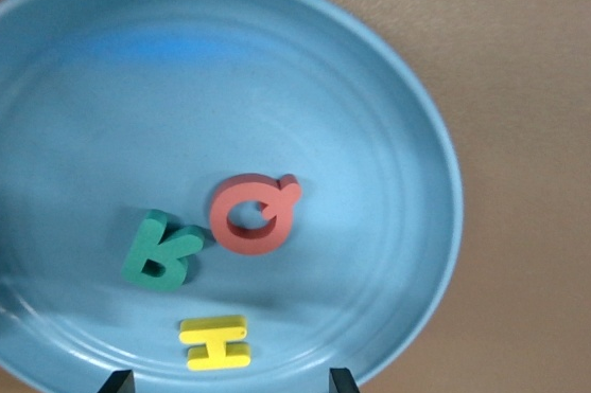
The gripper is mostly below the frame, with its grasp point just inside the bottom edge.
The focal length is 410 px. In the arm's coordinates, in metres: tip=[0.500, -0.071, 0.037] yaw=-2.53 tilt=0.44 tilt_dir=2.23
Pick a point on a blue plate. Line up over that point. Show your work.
Blue plate: pixel (98, 102)
Where the gripper would land: (233, 329)
Offset right in the image ≈ -0.041 m
Offset up in the image ≈ 0.102 m
Image right, in the arm's axes = (cos(yaw), sin(yaw)) = (cos(-2.53), sin(-2.53)) = (-0.819, -0.574)
Image up, in the arm's axes = (-sin(yaw), cos(yaw)) = (0.574, -0.819)
Move = offset right * image right + offset up * image up = -0.041 * (-0.819, -0.574) + 0.102 * (0.574, -0.819) = (0.092, -0.060) m
Goal = tip + move = (0.500, -0.071) + (0.092, -0.060) = (0.592, -0.131) m
Length of the move = sqrt(0.092^2 + (-0.060)^2) = 0.110 m
Already lined up (within 0.02 m)? 0.110 >= 0.02, so no
